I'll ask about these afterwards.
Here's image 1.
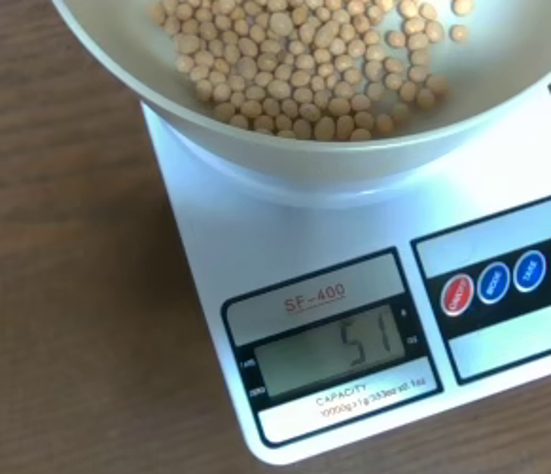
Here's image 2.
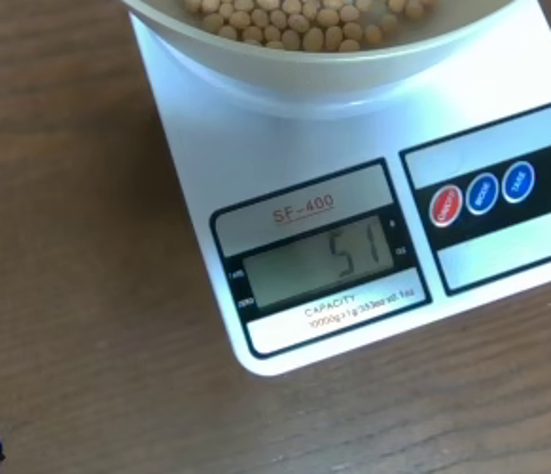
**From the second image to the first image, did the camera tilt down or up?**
up

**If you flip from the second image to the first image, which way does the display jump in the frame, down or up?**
down

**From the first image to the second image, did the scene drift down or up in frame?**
up

